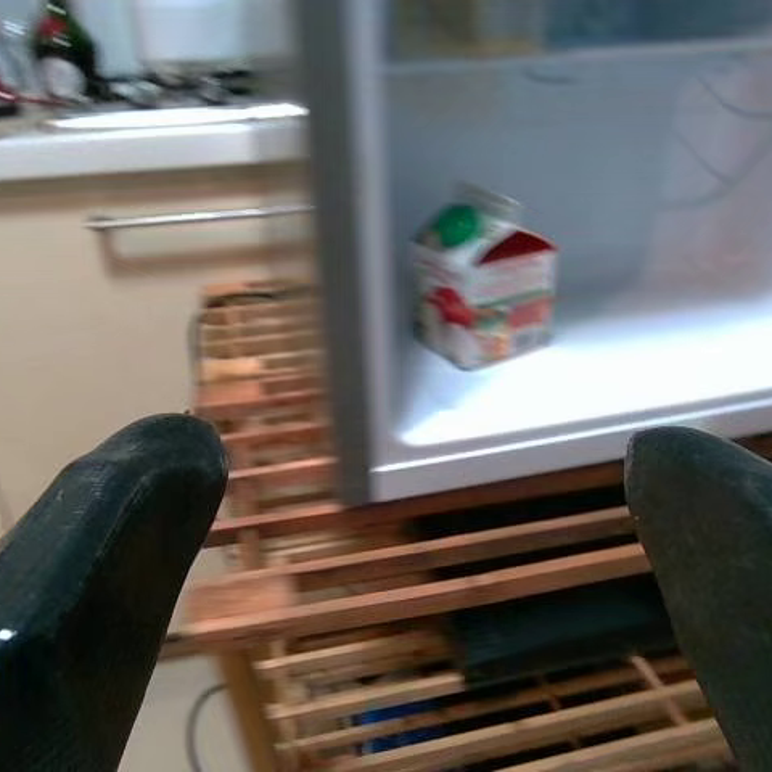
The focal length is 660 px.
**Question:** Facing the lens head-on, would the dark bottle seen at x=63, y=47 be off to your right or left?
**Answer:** right

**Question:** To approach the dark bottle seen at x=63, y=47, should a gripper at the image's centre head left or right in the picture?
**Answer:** left

